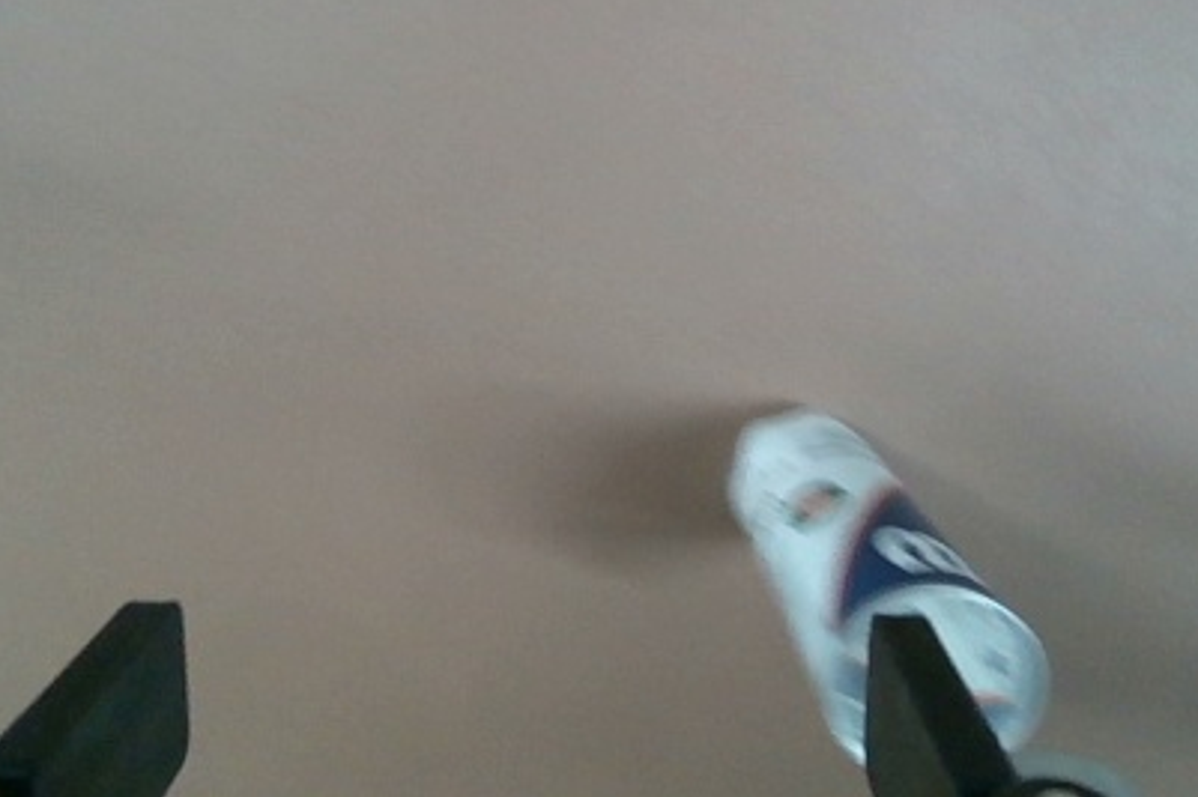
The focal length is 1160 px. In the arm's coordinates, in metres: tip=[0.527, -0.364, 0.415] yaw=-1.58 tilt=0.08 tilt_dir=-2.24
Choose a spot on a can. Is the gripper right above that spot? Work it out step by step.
Can: at (858, 556)
Going straight down, the gripper lands at: (526, 250)
Gap right in the picture ≈ 0.120 m
Gap up in the picture ≈ -0.093 m
Picture right, in the arm's axes = (cos(yaw), sin(yaw)) = (cos(-1.58), sin(-1.58)) = (-0.009, -1.000)
Picture up, in the arm's axes = (-sin(yaw), cos(yaw)) = (1.000, -0.009)
Move = gap right × picture right + gap up × picture up = 0.120 × (-0.009, -1.000) + (-0.093) × (1.000, -0.009) = (-0.094, -0.119) m
New position = tip + move = (0.527, -0.364) + (-0.094, -0.119) = (0.433, -0.483) m
Distance to move = √((-0.094)² + (-0.119)²) = 0.152 m
Lined up (within 0.02 m)? 0.152 ≥ 0.02, so no
